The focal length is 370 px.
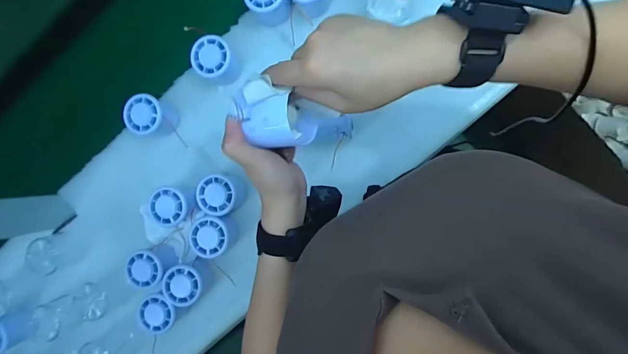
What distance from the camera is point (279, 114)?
28.0 centimetres

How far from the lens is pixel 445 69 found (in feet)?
0.780

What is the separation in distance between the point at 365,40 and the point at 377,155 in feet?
0.984

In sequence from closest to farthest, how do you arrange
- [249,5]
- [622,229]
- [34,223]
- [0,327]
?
[622,229] < [249,5] < [0,327] < [34,223]

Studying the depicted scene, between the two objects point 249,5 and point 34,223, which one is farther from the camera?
point 34,223

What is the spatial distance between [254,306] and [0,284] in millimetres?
458

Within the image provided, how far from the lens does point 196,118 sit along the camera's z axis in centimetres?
56.8

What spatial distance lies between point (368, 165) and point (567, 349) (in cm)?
40.1

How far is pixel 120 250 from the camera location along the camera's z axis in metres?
0.614

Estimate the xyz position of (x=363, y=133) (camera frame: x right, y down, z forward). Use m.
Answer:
(0.069, -0.061, 0.512)

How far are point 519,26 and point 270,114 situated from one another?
0.567 feet

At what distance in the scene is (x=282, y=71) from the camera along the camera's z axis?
27.0 cm

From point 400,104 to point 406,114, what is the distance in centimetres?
1.7

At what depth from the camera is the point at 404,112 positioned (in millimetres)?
509

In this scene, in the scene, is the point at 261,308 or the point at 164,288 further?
the point at 164,288

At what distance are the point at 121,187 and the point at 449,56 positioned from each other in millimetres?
536

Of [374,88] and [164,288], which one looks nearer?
[374,88]

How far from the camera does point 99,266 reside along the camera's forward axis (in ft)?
1.958

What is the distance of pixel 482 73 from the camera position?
9.42 inches

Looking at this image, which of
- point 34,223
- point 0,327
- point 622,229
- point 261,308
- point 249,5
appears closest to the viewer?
point 622,229

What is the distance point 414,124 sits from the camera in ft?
1.696

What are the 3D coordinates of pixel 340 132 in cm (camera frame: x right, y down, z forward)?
(3.5, -5.8, 48.8)

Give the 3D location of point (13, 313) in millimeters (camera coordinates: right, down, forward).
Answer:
(-461, 209, 564)
